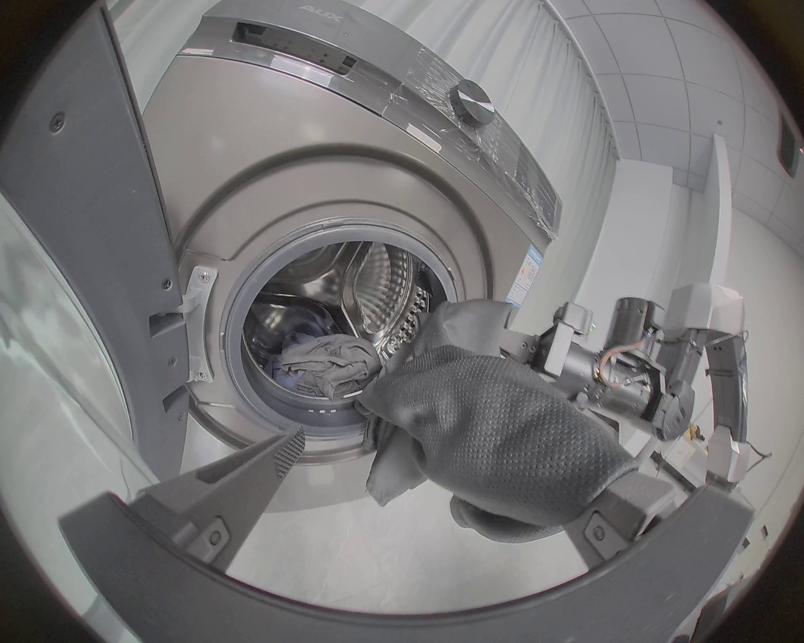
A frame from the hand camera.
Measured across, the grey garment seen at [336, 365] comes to 16.1cm.
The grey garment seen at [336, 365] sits 40.5cm from the camera.
